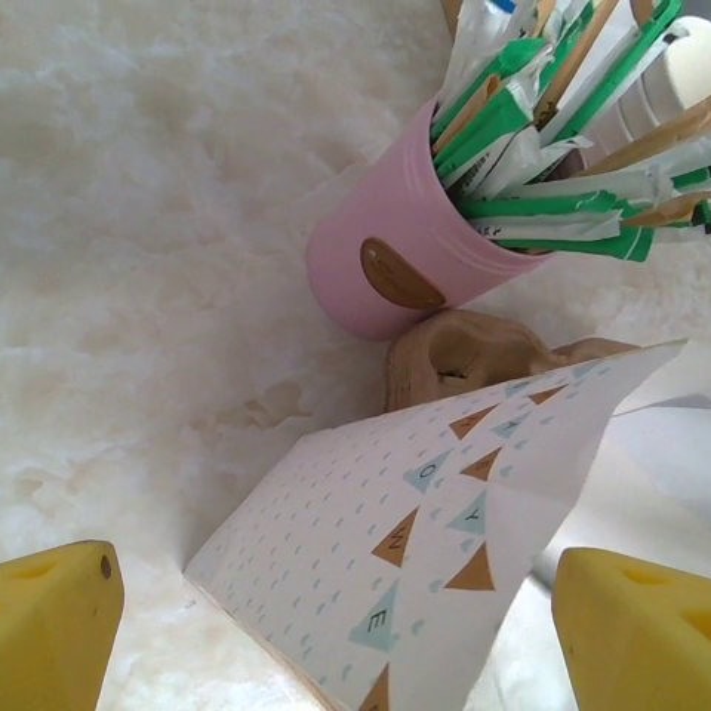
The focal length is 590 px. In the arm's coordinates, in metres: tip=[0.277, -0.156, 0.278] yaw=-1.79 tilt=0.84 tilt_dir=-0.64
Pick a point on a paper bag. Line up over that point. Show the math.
Paper bag: at (375, 559)
Where the gripper would land: (136, 543)
Gap right in the image ≈ 0.036 m
Gap up in the image ≈ 0.000 m
Image right, in the arm's axes = (cos(yaw), sin(yaw)) = (cos(-1.79), sin(-1.79)) = (-0.217, -0.976)
Image up, in the arm's axes = (-sin(yaw), cos(yaw)) = (0.976, -0.217)
Move = gap right × image right + gap up × image up = 0.036 × (-0.217, -0.976) + 0.000 × (0.976, -0.217) = (-0.008, -0.035) m
Target = tip + move = (0.277, -0.156) + (-0.008, -0.035) = (0.269, -0.191) m
Length of the move = √((-0.008)² + (-0.035)²) = 0.036 m
Lined up before the move (within 0.02 m)? 0.036 ≥ 0.02, so no
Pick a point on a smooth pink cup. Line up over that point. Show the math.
Smooth pink cup: at (394, 258)
Where the gripper would land: (136, 543)
Gap right in the image ≈ 0.108 m
Gap up in the image ≈ 0.151 m
Image right, in the arm's axes = (cos(yaw), sin(yaw)) = (cos(-1.79), sin(-1.79)) = (-0.217, -0.976)
Image up, in the arm's axes = (-sin(yaw), cos(yaw)) = (0.976, -0.217)
Move = gap right × image right + gap up × image up = 0.108 × (-0.217, -0.976) + 0.151 × (0.976, -0.217) = (0.124, -0.138) m
Target = tip + move = (0.277, -0.156) + (0.124, -0.138) = (0.401, -0.294) m
Length of the move = √(0.124² + (-0.138)²) = 0.186 m
Lined up before the move (within 0.02 m)? 0.186 ≥ 0.02, so no
